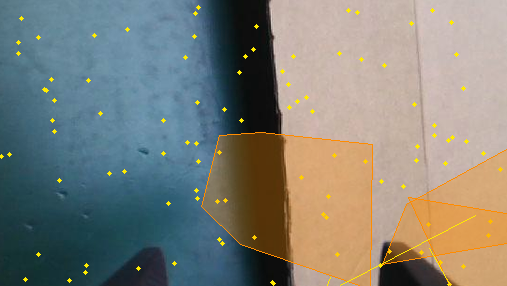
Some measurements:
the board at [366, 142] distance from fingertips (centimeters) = 10.4
